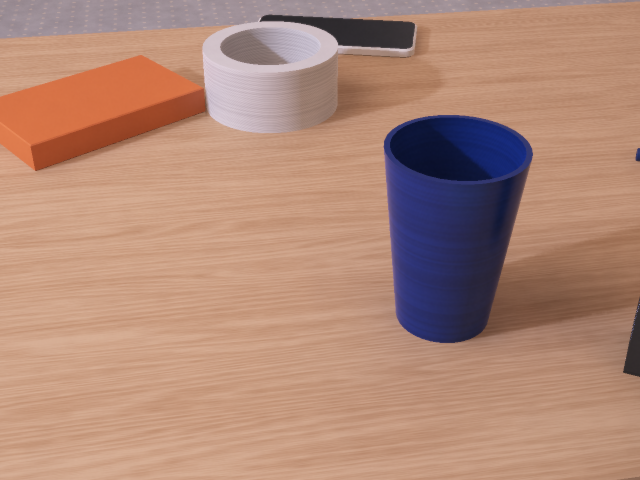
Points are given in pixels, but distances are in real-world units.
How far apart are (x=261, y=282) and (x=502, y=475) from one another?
0.183 metres

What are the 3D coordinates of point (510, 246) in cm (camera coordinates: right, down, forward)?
(11.5, 0.4, 55.9)

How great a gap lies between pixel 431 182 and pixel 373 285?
0.118 metres

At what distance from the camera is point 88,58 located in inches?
31.49

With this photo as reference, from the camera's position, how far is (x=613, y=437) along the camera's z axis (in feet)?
1.401

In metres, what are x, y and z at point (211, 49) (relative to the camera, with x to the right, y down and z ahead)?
(-0.081, -0.143, 0.692)

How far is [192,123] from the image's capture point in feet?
2.283

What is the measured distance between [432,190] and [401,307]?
0.086m

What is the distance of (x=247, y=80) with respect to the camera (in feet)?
2.171

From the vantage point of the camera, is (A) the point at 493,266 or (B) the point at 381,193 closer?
(A) the point at 493,266

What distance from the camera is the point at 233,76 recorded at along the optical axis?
26.17 inches

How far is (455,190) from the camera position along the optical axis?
1.379ft

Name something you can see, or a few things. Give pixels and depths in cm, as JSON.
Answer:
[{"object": "cup", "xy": [451, 219], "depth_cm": 43.1}]

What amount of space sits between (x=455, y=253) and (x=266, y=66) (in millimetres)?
277

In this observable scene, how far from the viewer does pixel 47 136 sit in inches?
24.92

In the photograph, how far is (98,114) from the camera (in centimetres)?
66.2

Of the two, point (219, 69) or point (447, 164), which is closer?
point (447, 164)

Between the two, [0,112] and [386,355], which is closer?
[386,355]
